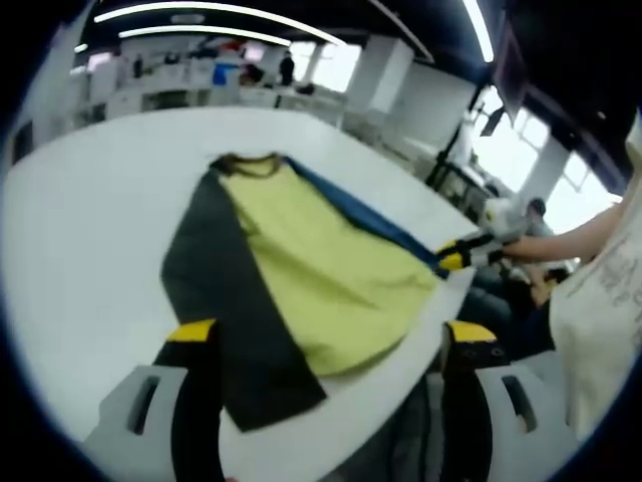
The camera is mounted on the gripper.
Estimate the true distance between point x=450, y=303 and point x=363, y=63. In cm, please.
About 487.9 cm
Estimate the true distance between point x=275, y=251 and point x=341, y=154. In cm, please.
About 54.6 cm
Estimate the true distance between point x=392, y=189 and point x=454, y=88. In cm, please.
About 495.1 cm
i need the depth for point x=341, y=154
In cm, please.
About 69.9 cm
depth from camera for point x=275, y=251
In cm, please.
About 25.3 cm
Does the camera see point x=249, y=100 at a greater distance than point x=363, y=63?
No
